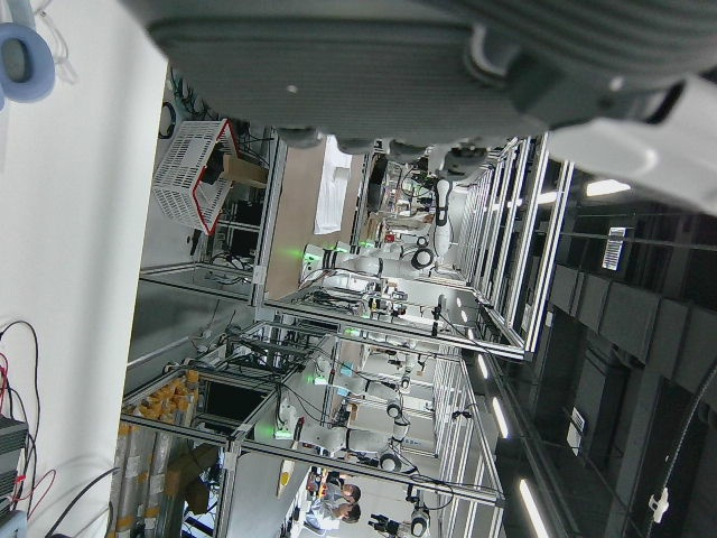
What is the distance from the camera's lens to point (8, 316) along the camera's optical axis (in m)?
0.87

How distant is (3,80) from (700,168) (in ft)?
2.86

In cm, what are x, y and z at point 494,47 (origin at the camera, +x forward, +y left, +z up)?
(8.7, -2.2, 3.7)

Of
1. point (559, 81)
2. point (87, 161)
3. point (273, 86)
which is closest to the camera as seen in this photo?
point (559, 81)

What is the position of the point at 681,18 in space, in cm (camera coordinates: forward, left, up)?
(7.2, -4.5, 3.5)

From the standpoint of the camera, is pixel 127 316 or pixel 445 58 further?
pixel 127 316

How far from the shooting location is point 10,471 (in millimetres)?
854

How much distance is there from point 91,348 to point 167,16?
105.1cm

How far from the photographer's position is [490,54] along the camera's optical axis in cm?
8.8

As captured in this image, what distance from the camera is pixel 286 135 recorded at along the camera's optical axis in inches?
5.35

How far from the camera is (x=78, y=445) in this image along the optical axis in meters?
1.01

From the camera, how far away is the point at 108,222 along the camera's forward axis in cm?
98.7

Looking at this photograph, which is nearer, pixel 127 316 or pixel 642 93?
pixel 642 93

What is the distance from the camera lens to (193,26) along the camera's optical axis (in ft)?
0.31

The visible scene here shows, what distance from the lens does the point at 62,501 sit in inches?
39.37

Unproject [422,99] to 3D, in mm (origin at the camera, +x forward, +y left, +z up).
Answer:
(103, -12, 33)

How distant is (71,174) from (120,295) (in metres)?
0.26

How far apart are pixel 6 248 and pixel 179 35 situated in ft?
3.03

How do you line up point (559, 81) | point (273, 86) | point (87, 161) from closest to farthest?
point (559, 81) < point (273, 86) < point (87, 161)

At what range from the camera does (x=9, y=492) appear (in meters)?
0.87

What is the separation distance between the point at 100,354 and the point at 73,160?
37.7cm

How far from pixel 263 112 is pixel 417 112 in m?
0.03

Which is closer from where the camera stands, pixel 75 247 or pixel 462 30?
pixel 462 30
